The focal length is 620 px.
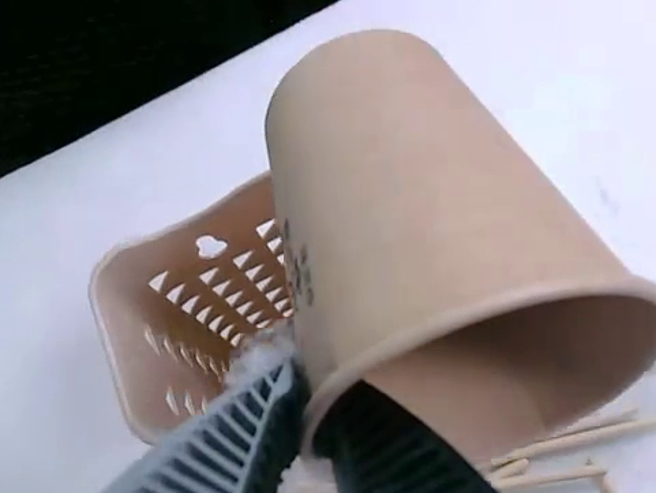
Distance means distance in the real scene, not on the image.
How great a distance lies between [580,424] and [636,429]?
1.02 inches

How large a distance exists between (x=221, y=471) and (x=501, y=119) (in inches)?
11.87

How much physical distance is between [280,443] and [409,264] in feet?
0.13

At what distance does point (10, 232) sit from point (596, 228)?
359 mm

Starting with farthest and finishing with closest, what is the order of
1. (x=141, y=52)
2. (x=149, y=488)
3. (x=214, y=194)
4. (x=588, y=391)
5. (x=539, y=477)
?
(x=141, y=52), (x=214, y=194), (x=539, y=477), (x=588, y=391), (x=149, y=488)

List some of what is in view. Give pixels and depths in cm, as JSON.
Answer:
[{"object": "beige slotted basket", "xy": [182, 331], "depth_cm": 24.6}, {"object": "tan paper cup", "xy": [434, 264], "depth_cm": 10.6}]

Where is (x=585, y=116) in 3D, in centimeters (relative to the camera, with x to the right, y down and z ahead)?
(14.3, -7.2, 34.8)

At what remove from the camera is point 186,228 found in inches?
8.66

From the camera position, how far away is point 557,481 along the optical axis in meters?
0.30

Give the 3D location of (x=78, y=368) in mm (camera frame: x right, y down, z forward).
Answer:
(-147, 72, 366)

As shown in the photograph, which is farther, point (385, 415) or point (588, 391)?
point (588, 391)

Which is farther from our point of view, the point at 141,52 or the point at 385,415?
the point at 141,52

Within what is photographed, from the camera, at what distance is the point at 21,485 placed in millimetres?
346

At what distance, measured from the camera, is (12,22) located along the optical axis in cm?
50.3

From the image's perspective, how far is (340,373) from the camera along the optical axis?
0.11 meters

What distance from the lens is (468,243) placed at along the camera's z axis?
10.7 centimetres

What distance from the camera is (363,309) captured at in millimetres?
110

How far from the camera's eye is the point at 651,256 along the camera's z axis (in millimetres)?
322
